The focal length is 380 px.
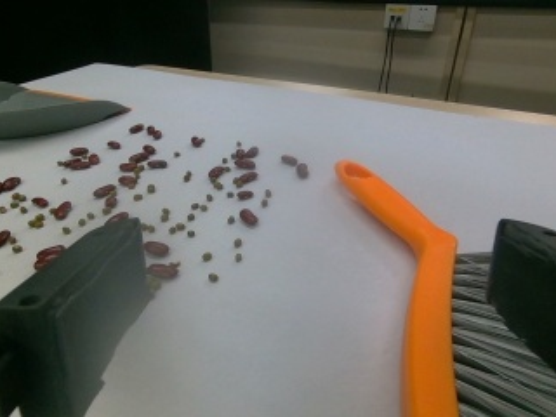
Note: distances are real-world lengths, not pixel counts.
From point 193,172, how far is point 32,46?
84.2cm

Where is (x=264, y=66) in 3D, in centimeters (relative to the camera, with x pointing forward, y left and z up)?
(165.7, 5.7, 62.3)

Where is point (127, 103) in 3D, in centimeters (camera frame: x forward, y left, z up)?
(45.4, 18.1, 12.6)

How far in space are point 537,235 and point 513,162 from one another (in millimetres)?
254

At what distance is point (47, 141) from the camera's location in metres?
0.361

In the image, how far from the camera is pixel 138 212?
9.89 inches

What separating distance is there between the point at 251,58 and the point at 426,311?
5.489 feet

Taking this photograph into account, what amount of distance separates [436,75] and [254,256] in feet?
4.609

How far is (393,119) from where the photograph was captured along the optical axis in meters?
0.381

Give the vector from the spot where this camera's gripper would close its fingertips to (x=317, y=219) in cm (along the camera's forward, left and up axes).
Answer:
(12.5, -1.5, -0.1)

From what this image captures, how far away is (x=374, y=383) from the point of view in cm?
14.5

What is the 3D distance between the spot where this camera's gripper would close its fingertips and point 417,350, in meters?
0.070

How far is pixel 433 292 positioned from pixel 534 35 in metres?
1.403

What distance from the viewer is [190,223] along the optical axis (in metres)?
0.239

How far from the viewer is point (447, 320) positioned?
153mm

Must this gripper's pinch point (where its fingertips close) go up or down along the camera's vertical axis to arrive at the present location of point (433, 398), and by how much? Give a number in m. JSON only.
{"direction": "down", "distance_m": 0.058}

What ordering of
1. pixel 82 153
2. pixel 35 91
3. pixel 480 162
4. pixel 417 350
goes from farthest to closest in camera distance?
1. pixel 35 91
2. pixel 82 153
3. pixel 480 162
4. pixel 417 350

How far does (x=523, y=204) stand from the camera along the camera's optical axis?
0.809 feet

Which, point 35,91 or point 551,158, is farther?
point 35,91

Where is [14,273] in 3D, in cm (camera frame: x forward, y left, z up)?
(20.4, 14.3, -3.5)

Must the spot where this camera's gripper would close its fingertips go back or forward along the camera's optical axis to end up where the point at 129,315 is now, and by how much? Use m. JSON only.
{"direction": "back", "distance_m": 0.034}

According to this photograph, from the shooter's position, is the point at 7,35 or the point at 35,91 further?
the point at 7,35

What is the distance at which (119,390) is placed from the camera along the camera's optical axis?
5.75 inches

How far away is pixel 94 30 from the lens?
1.007 metres

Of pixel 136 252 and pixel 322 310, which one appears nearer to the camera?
pixel 136 252

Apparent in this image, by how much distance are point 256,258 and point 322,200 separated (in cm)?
7.2

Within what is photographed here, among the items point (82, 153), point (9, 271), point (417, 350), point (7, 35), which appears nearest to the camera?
point (417, 350)
